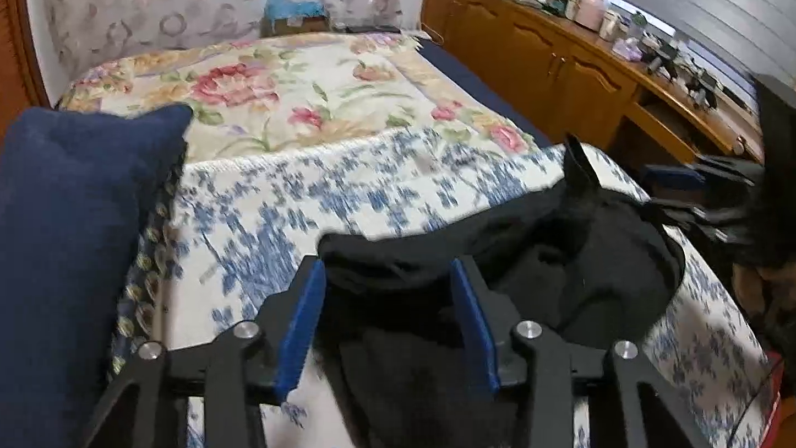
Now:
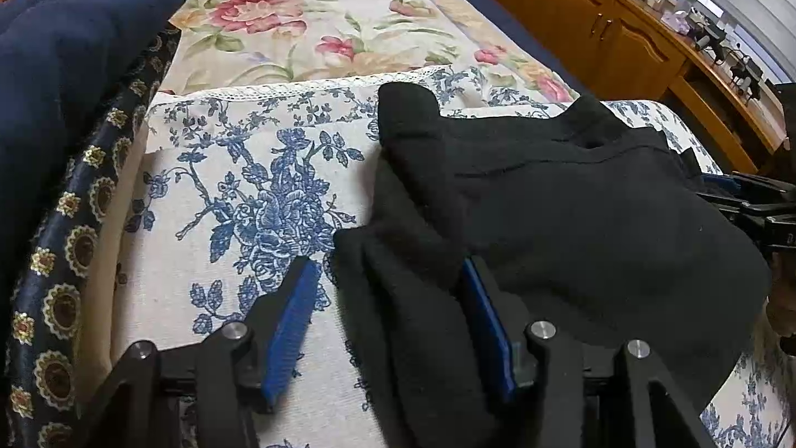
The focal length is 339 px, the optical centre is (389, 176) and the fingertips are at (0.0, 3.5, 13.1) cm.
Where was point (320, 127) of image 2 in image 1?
[292, 199]
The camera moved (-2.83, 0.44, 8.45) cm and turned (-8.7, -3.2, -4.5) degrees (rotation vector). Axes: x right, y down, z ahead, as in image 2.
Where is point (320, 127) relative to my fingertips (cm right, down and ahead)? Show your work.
Same point in image 1: (292, 199)
Lens distortion: too large to triangulate
Depth by eye ≈ 17.4 cm
Right of the camera = (x - centre x) * depth / focal length = (320 - 389) * 17.4 / 339 = -3.5 cm
Down from the camera = (y - centre y) * depth / focal length = (127 - 176) * 17.4 / 339 = -2.5 cm
From the fingertips = (right, down, depth) - fingertips = (-3.5, -2.5, 17.4) - (0.0, 3.5, 13.1) = (-3.5, -6.0, 4.3) cm
Between the fingers? no
